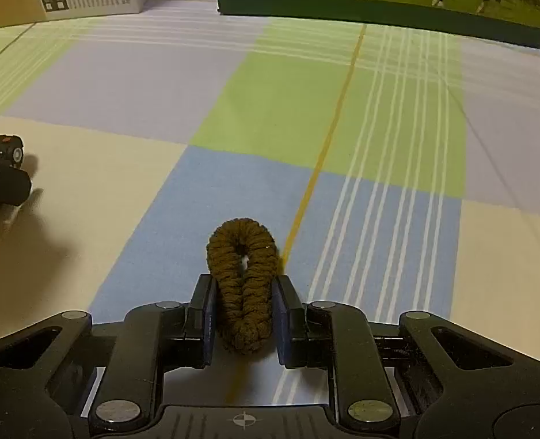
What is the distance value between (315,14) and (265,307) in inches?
9.71

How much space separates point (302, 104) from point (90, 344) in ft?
0.630

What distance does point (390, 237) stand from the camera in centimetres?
18.9

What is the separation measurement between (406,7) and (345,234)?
201 millimetres

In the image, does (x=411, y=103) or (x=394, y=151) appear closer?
(x=394, y=151)

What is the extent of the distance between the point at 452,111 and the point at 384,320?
143 millimetres

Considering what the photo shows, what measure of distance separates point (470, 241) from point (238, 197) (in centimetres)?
11.2

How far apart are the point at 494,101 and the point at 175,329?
247mm

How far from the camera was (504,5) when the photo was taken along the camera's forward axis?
0.265 metres

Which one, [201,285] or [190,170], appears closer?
[201,285]

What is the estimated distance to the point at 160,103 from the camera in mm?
246

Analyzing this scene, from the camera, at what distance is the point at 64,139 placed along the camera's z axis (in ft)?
0.756

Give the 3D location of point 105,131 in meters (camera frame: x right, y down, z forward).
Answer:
(-0.095, -0.050, 0.233)

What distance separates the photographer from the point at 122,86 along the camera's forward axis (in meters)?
0.258

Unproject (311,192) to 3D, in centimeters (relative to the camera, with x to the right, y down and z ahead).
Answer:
(2.0, -1.3, 20.5)

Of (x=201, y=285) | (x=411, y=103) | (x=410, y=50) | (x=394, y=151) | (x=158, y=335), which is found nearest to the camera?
(x=158, y=335)

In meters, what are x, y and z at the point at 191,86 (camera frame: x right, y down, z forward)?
(-0.048, -0.082, 0.255)

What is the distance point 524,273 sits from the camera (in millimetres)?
175

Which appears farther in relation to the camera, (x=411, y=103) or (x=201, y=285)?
(x=411, y=103)

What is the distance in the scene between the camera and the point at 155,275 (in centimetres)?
17.9

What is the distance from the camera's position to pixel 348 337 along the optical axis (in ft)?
0.279

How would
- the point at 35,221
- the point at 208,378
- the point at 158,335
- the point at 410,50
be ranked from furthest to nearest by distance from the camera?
the point at 410,50
the point at 35,221
the point at 208,378
the point at 158,335

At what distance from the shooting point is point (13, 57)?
0.950 ft
